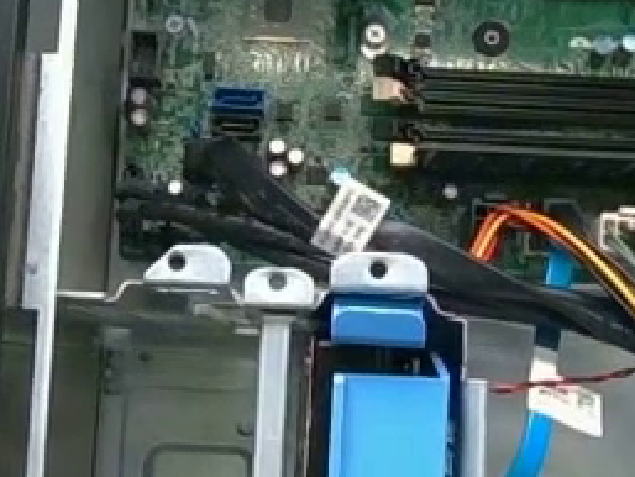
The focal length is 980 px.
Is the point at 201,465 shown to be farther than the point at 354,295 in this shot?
Yes

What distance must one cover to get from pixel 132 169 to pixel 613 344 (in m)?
0.154

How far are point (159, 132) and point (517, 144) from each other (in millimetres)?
115

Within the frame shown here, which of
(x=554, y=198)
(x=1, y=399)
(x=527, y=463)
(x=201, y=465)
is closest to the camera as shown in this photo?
(x=1, y=399)

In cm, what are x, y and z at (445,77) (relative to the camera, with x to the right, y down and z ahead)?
(4.1, -5.1, 31.6)

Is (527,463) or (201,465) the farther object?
(201,465)

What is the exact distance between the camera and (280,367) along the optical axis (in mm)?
176

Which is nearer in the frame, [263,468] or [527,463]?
[263,468]

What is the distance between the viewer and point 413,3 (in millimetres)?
329

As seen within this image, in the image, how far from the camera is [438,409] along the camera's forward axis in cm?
17.3

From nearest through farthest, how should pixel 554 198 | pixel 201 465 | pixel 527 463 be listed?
pixel 527 463, pixel 554 198, pixel 201 465

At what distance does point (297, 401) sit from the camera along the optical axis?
0.180 m

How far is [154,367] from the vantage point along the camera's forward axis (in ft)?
1.070

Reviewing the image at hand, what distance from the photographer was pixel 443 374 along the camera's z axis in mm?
176

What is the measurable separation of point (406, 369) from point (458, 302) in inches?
3.20

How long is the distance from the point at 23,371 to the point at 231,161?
116 mm

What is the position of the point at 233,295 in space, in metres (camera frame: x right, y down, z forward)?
(-0.015, 0.011, 0.179)

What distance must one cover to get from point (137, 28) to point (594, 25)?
151 mm

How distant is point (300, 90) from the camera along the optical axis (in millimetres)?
324

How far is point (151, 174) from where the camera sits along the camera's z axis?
0.317m

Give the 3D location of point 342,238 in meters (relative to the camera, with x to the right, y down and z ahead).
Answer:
(0.006, 0.000, 0.251)

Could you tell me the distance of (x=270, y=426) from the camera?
0.175 m
